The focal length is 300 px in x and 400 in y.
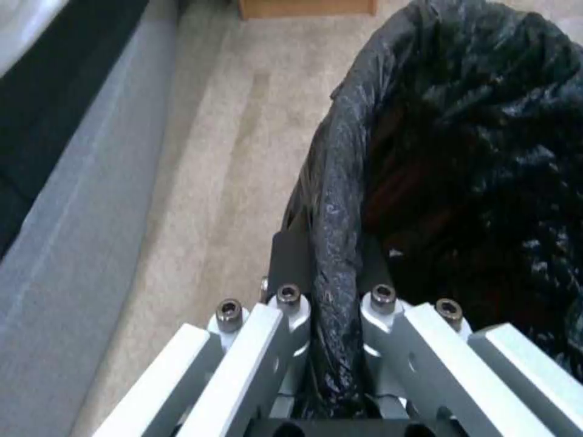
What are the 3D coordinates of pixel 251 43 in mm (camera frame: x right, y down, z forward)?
(-122, -377, 837)

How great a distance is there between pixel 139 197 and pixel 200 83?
0.32 meters

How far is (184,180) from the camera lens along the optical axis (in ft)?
2.07

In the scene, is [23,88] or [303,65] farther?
[303,65]

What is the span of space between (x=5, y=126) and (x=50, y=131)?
6.4 centimetres

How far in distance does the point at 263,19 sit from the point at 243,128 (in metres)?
0.36

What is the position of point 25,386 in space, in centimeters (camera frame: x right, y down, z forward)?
(-32.3, 14.8, 35.4)

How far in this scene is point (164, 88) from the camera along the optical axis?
2.348ft

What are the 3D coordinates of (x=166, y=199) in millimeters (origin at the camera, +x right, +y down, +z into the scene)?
(-263, -33, 612)

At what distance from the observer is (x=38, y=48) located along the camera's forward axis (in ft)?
1.17

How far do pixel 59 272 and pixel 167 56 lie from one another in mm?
523

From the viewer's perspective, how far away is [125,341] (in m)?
0.49

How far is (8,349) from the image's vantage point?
0.33 meters

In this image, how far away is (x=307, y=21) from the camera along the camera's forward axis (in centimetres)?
86.2

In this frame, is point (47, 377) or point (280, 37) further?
point (280, 37)

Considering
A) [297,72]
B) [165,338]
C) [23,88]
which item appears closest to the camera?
[23,88]

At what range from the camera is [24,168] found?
1.194 feet

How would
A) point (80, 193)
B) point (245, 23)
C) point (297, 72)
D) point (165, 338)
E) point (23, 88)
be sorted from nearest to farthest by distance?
point (23, 88)
point (80, 193)
point (165, 338)
point (297, 72)
point (245, 23)

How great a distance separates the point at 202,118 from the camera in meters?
0.71

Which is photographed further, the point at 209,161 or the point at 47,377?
the point at 209,161

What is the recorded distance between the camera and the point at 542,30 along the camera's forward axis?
0.482ft

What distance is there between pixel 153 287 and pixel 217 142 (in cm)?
27.8

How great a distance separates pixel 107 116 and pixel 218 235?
232 mm
